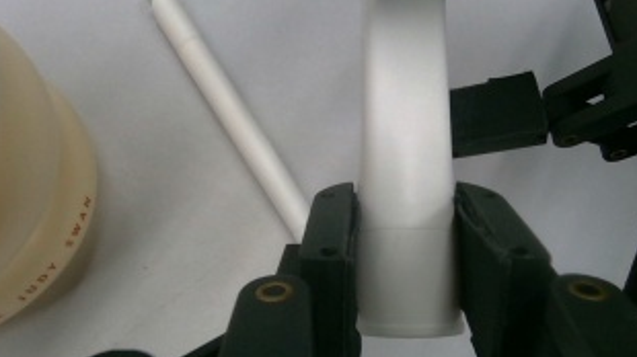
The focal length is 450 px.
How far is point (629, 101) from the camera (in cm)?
12.9
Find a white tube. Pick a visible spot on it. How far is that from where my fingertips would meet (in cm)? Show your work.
Where the fingertips would meet: at (398, 224), depth ~ 11.4 cm
White tube: at (405, 261), depth ~ 8.0 cm
Forward = object depth - fingertip depth = 8.0 - 11.4 = -3.4 cm
Right of the fingertips ~ -0.1 cm
Down from the fingertips ~ 0.4 cm
Straight-line distance = sqrt(forward**2 + right**2 + down**2) = sqrt((-3.4)**2 + (-0.1)**2 + 0.4**2) = 3.4 cm
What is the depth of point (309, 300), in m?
0.07
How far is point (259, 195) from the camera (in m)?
0.18
